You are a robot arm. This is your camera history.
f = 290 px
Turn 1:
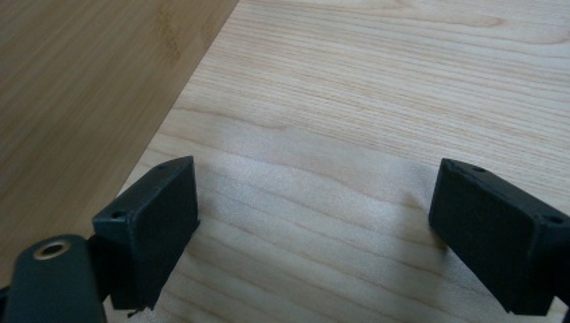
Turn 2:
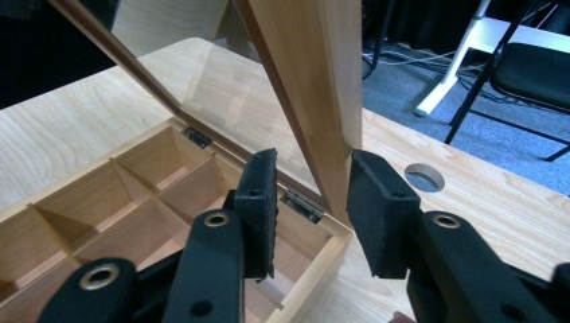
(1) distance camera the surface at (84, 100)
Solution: about 18 inches
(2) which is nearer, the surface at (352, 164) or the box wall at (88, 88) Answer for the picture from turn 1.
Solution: the box wall at (88, 88)
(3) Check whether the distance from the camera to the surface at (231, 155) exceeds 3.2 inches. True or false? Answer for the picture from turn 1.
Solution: true
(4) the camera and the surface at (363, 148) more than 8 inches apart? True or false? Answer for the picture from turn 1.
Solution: false
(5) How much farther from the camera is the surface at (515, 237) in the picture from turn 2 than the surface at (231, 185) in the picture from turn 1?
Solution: 8 inches
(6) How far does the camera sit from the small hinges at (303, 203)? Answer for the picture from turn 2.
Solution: about 10 inches
